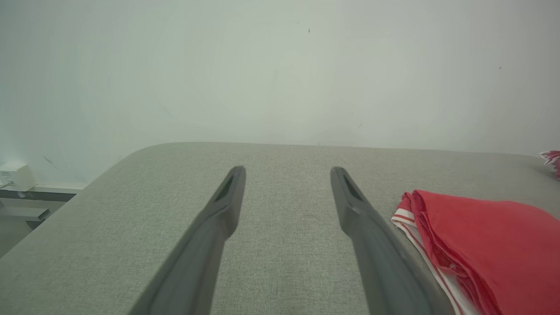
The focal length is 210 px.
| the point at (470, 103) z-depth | 25.0 in |
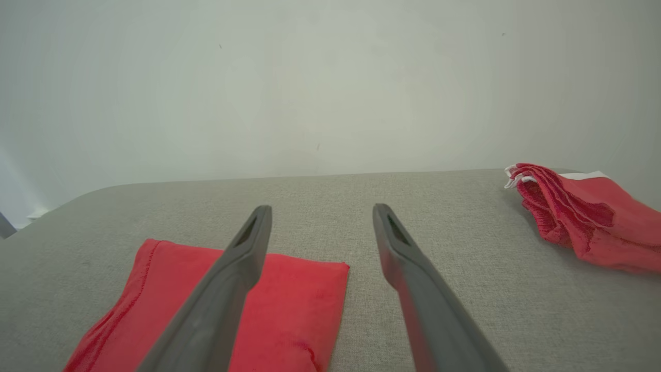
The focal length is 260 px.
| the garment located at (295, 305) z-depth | 8.7 in |
